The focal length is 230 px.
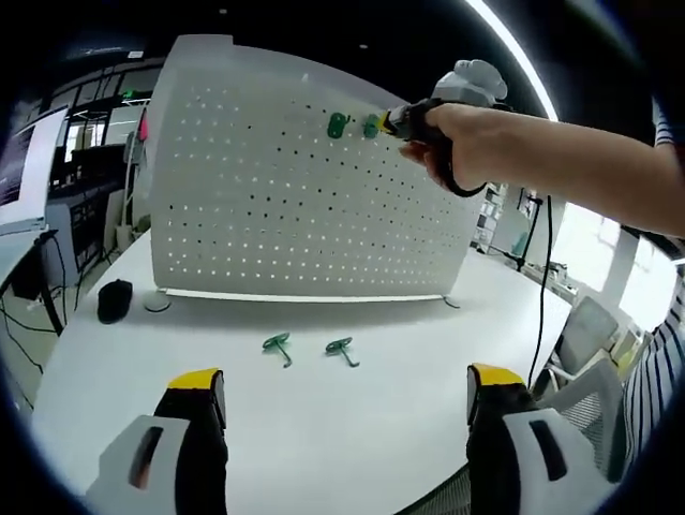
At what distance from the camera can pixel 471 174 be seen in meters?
0.162

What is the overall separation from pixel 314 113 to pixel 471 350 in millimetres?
516

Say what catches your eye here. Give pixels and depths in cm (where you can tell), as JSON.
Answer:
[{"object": "white table", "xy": [322, 418], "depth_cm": 20.1}, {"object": "cable", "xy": [540, 289]}, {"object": "white perforated mounting plate", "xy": [266, 204], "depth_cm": 32.8}]

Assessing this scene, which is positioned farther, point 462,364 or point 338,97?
point 462,364

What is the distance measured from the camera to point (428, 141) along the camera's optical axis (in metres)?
0.222

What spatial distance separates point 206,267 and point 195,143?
0.198 metres

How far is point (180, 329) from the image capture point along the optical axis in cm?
25.2

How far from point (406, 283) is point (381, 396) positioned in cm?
30.9

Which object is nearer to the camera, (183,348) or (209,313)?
(183,348)

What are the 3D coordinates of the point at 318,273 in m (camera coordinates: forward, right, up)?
(0.412, -0.043, -0.028)

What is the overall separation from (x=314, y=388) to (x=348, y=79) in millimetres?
3369

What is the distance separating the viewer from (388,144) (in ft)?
1.188

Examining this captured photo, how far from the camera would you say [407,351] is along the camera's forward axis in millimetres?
348

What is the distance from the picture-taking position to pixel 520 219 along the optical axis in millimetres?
3689

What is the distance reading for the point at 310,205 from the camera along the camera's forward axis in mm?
356

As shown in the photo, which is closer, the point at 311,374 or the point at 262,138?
the point at 311,374

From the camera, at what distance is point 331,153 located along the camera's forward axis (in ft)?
1.097

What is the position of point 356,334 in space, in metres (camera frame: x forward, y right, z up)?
(0.366, 0.023, -0.128)
